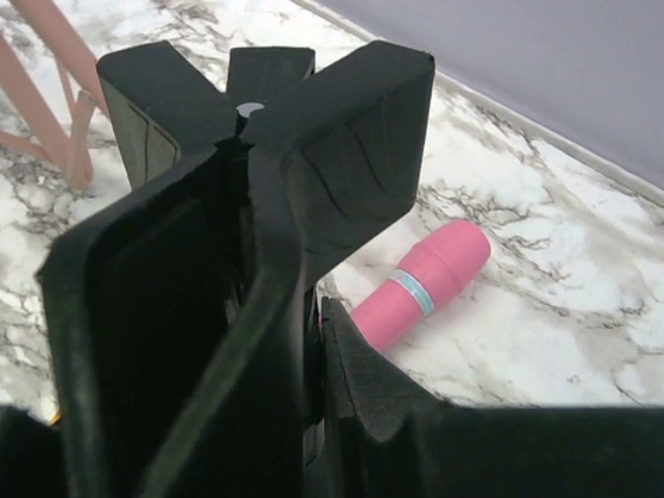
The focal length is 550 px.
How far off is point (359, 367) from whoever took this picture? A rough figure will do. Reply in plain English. Roughly 4 inches.
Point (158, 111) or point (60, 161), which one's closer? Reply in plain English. The closer one is point (158, 111).
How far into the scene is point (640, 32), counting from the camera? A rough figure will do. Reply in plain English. It's about 15 inches away.
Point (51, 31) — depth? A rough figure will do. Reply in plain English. 11 inches, roughly.
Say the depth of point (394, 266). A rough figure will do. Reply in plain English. The depth is 16 inches.
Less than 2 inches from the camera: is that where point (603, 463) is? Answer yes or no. Yes
